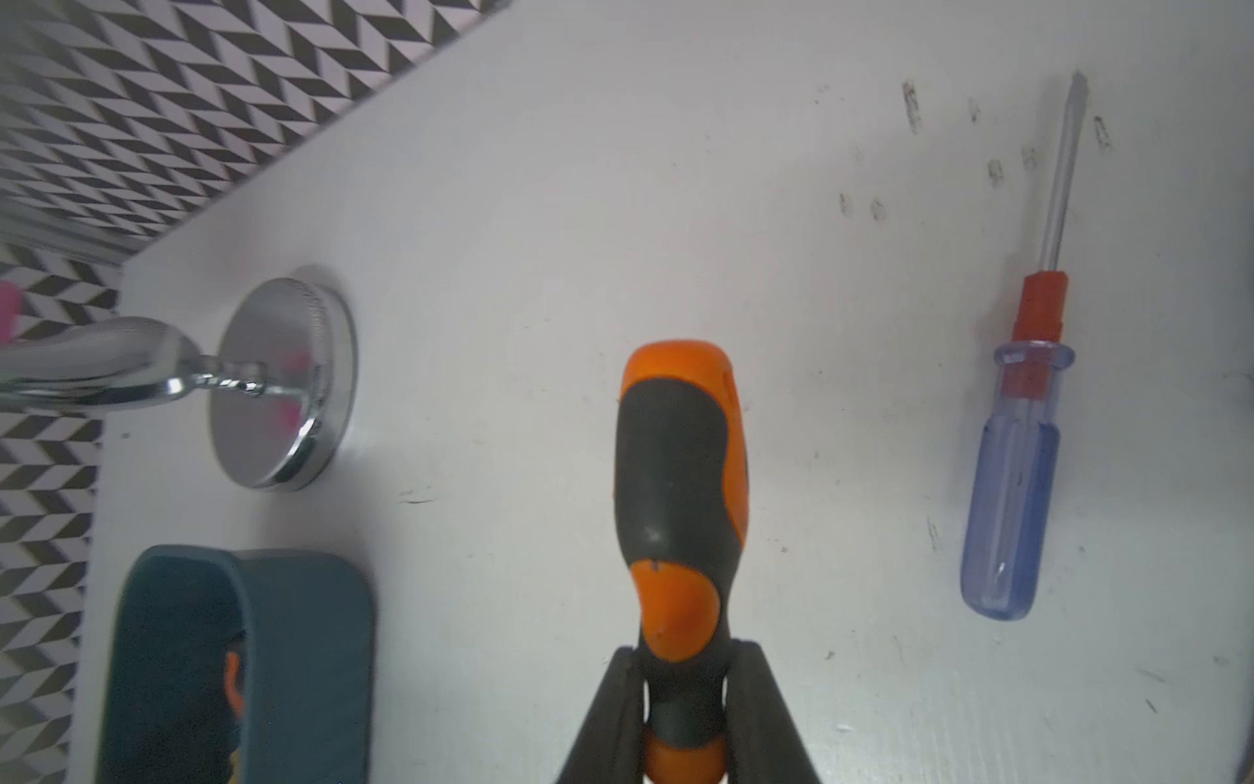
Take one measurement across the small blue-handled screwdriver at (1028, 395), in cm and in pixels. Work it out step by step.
Physical size ≈ 17.7 cm
Opposite edges: (991, 618), (1082, 75)
Size in the image = √((1082 - 991)² + (618 - 75)²) = 551 px
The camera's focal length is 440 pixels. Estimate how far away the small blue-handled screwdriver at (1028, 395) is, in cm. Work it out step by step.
Depth = focal length × physical size / size in the image = 440 × 17.7 / 551 = 14.1 cm
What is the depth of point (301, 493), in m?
0.312
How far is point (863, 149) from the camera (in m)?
0.181
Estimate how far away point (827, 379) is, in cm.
17.6
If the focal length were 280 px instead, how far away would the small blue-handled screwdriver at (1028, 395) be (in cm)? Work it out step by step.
Depth = focal length × physical size / size in the image = 280 × 17.7 / 551 = 9.0 cm
